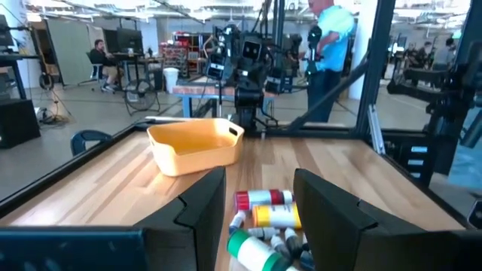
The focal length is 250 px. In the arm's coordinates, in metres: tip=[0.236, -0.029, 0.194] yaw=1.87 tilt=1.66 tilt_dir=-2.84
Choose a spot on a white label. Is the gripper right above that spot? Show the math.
White label: pixel (254, 252)
Where the gripper would land: below the image
Gap right in the image ≈ 0.011 m
Gap up in the image ≈ 0.137 m
Image right, in the arm's axes = (cos(yaw), sin(yaw)) = (cos(1.87), sin(1.87)) = (-0.295, 0.956)
Image up, in the arm's axes = (-sin(yaw), cos(yaw)) = (-0.956, -0.295)
Move = gap right × image right + gap up × image up = 0.011 × (-0.295, 0.956) + 0.137 × (-0.956, -0.295) = (-0.134, -0.030) m
New position = tip + move = (0.236, -0.029) + (-0.134, -0.030) = (0.102, -0.059) m
Length of the move = √((-0.134)² + (-0.030)²) = 0.137 m
Lined up (within 0.02 m)? 0.137 ≥ 0.02, so no
